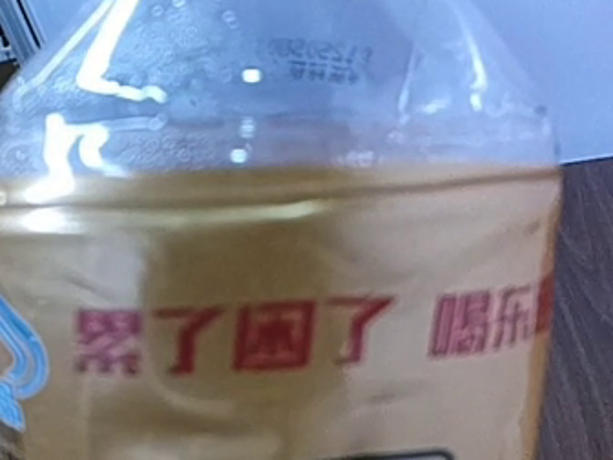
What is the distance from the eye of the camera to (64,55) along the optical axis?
6.0 centimetres

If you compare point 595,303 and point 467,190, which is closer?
point 467,190

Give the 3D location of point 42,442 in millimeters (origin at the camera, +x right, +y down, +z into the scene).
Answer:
(-24, 20, 51)

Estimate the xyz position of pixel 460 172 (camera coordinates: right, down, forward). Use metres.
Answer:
(0.014, -0.005, 0.055)

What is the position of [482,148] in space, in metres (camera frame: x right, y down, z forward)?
(0.017, -0.008, 0.057)

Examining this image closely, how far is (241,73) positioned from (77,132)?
0.016 metres

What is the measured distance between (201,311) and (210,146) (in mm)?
14

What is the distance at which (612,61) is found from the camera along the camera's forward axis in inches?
25.04

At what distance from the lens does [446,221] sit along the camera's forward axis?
5.4 cm

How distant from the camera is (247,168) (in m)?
0.050

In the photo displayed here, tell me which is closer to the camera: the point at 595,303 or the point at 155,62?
the point at 155,62

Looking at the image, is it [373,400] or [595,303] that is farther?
[595,303]

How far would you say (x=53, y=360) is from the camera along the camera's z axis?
1.97 inches

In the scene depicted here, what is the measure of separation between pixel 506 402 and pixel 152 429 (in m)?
0.034

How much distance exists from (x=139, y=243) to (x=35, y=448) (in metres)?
0.022

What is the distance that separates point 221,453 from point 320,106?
32 millimetres

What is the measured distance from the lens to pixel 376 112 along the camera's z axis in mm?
56

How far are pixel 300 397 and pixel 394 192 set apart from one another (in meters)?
0.019

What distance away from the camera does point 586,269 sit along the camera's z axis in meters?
0.533

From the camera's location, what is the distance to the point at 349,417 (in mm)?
53

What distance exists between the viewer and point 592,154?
0.701m
